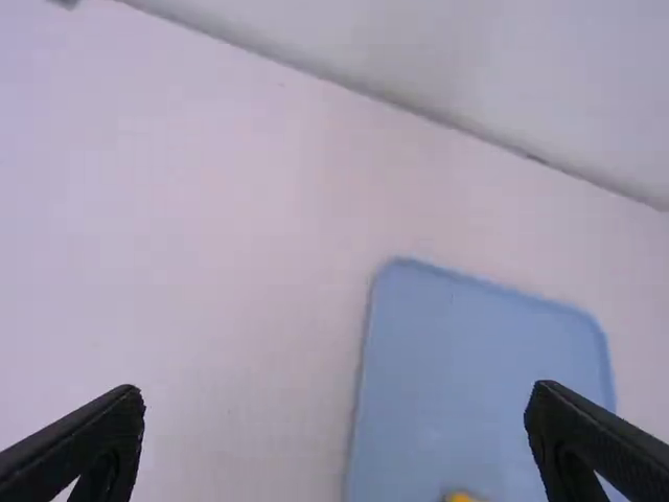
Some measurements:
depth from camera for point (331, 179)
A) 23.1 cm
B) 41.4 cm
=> B)
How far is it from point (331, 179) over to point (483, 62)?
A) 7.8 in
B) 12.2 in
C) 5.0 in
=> A)
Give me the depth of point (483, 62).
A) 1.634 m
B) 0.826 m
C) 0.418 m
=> C)
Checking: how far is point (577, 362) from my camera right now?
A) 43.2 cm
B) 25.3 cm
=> A)
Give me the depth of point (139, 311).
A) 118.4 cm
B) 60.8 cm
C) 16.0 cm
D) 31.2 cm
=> D)
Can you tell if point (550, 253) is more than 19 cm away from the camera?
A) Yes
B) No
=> A)
